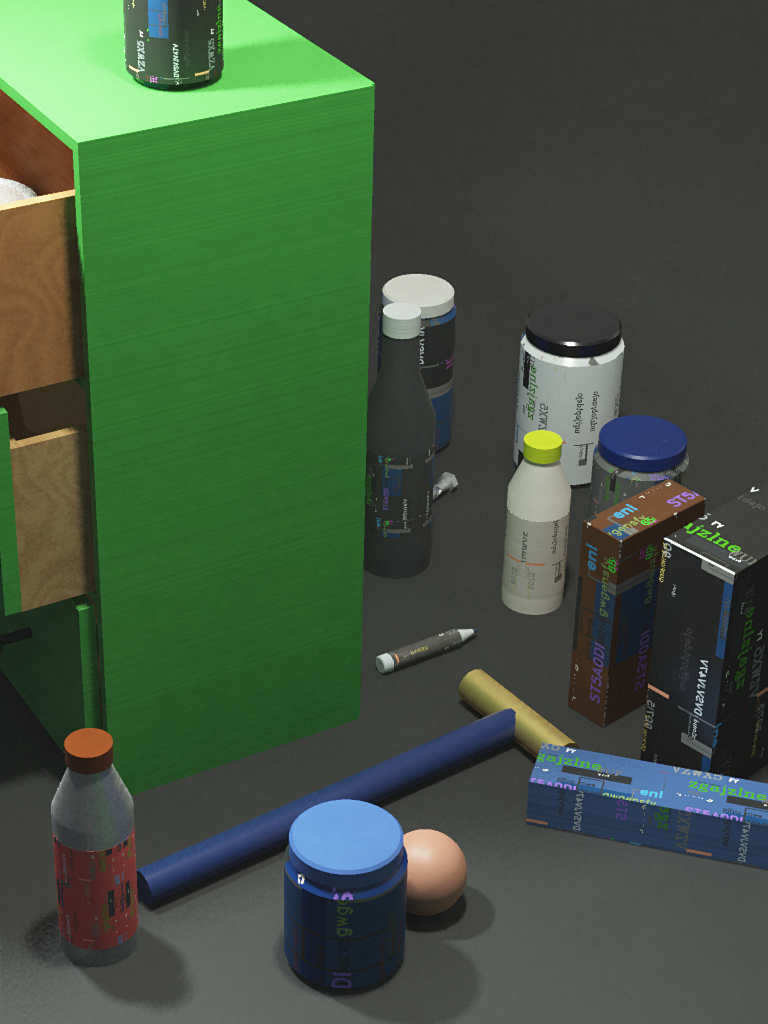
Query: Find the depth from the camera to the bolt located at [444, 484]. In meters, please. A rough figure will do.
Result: From where the picture was taken, the bolt located at [444, 484] is about 2.0 m away.
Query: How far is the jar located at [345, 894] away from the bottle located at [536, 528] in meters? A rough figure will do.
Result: From the jar located at [345, 894] to the bottle located at [536, 528] it is 0.5 m.
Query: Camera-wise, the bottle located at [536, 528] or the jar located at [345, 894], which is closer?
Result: When the bottle located at [536, 528] and the jar located at [345, 894] are compared by distance to the camera, the closer is the jar.
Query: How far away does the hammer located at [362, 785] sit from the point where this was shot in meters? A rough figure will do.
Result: As far as I can tell, the hammer located at [362, 785] is 1.6 m from the camera.
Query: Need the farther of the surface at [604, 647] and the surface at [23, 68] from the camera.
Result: Measured from the camera, the farther of the surface at [604, 647] and the surface at [23, 68] is the surface at [604, 647].
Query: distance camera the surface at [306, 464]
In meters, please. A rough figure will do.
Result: The camera sees the surface at [306, 464] at a depth of 1.5 m.
